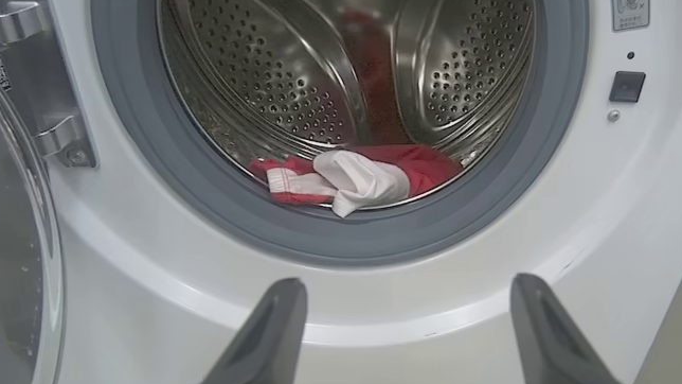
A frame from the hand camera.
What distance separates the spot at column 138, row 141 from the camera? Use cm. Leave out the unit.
41.0
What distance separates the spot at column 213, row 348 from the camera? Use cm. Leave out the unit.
48.6
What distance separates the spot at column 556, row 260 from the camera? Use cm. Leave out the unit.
42.8
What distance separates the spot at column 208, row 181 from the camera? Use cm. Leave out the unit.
42.8
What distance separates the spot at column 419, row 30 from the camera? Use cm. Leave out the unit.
74.3
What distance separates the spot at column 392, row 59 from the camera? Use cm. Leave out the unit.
75.7
